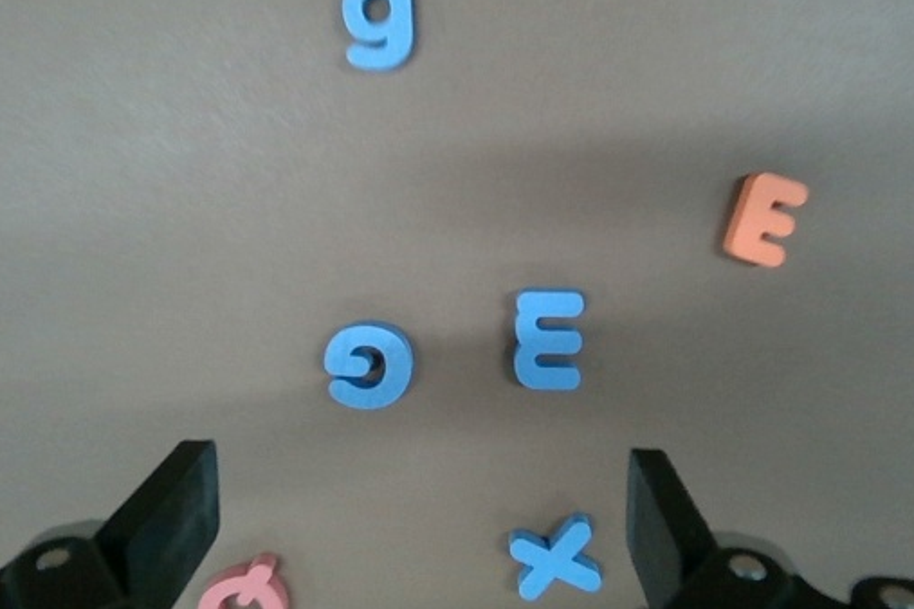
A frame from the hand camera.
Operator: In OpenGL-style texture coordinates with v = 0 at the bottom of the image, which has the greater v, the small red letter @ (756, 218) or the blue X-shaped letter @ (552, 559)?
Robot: the small red letter
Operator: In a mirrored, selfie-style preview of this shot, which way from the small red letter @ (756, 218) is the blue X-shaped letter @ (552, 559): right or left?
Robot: right
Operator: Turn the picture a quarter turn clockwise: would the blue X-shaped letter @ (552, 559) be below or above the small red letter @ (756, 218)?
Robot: above
